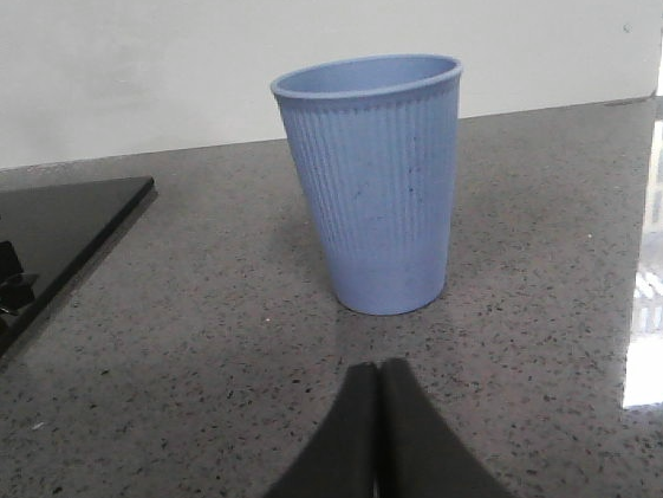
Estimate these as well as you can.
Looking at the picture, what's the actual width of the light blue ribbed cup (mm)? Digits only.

66

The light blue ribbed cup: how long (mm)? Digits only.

122

